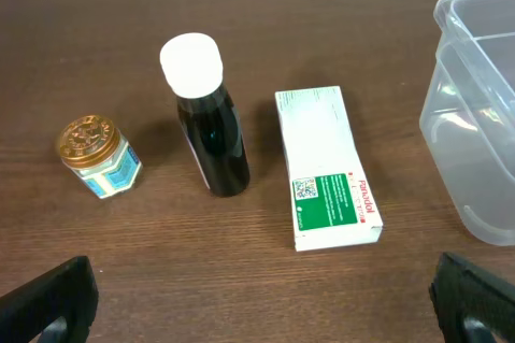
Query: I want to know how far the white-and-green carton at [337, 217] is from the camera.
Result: 20.2 cm
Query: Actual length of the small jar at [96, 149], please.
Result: 5.9 cm
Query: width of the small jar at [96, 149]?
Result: 3.8 cm
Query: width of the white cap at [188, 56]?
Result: 2.9 cm
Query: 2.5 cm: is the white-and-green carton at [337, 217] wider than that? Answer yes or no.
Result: yes
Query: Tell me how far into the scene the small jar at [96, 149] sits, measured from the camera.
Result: 22.3 cm
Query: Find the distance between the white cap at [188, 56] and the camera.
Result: 17.4 cm
